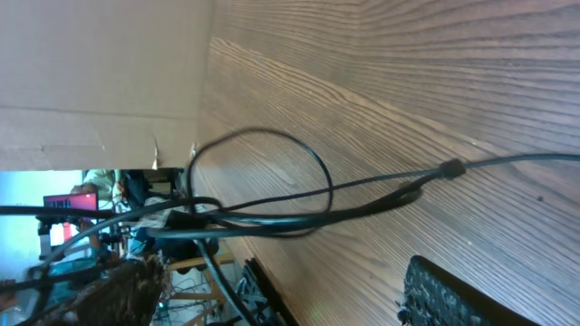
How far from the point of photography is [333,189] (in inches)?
15.55

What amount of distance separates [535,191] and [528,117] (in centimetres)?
5.6

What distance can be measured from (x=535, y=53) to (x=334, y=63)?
0.214 meters

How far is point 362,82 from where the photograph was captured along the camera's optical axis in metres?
0.350

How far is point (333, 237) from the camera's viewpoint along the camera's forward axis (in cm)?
39.6

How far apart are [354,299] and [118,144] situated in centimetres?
66.8

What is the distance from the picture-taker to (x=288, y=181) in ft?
1.566

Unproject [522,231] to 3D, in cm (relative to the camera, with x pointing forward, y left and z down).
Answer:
(22.6, -18.3, 5.4)

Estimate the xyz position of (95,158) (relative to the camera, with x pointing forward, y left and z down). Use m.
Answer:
(0.724, 0.476, -0.006)

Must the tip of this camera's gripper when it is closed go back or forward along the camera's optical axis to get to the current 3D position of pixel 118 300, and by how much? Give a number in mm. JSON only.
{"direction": "back", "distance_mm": 26}

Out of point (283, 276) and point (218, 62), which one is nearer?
point (283, 276)

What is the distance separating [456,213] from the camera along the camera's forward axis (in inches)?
10.48

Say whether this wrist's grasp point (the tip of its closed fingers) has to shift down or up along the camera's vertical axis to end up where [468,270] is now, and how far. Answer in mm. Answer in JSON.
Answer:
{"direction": "down", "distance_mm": 62}

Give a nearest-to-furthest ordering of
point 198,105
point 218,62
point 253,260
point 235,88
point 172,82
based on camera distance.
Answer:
point 253,260 → point 235,88 → point 218,62 → point 172,82 → point 198,105

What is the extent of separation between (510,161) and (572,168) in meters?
0.036

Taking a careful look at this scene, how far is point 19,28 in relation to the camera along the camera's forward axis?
1.816ft

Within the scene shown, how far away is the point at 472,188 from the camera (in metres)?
0.254

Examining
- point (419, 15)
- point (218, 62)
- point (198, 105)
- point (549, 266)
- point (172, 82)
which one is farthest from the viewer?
point (198, 105)

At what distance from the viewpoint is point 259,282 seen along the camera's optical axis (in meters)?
0.528

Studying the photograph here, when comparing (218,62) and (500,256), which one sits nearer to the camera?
(500,256)

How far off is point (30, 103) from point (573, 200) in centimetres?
85.4

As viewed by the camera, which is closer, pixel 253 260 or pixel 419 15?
pixel 419 15

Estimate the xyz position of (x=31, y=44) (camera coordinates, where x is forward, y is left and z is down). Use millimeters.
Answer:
(572, 503, -229)

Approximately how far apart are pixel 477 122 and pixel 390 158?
0.093 metres

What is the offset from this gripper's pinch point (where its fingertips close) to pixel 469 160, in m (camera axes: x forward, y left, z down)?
(0.161, -0.160, -0.035)

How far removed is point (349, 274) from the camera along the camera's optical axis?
37.4 centimetres

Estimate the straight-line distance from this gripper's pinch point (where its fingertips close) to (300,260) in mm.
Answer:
382
